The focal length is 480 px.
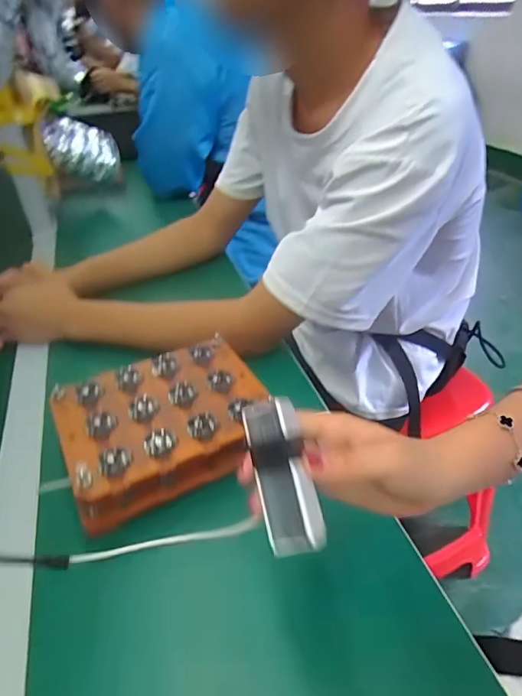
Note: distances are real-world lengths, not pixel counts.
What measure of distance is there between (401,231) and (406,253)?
0.052 m

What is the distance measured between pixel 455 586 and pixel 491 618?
0.087 meters

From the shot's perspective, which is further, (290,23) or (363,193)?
(290,23)

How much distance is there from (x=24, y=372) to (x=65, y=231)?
46.1cm

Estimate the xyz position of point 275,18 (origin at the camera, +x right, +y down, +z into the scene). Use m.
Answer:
(0.021, -0.478, 0.698)

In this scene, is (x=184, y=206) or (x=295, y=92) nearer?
(x=295, y=92)

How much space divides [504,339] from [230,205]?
1.427 m

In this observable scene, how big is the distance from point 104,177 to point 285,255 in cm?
66.4

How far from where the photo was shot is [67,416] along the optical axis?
0.446 meters

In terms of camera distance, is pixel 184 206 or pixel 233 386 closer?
pixel 233 386

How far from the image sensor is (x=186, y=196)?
41.60 inches

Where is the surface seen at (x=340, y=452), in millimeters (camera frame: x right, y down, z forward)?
(47, 63, 288)

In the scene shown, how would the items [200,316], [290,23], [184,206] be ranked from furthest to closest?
1. [184,206]
2. [290,23]
3. [200,316]

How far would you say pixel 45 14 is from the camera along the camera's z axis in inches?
60.45

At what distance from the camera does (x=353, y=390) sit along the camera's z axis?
698 millimetres

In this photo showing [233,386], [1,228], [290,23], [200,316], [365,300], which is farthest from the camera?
[1,228]

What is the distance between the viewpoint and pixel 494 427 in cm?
32.5

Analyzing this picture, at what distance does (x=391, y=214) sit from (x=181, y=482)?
32.0 cm

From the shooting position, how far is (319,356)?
72.9 centimetres

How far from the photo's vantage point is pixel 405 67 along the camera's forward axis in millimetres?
496

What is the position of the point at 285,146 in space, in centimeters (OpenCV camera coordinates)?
(3.0, -24.0, 57.2)

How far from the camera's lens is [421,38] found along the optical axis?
502mm

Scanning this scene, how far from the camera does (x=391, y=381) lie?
702 mm
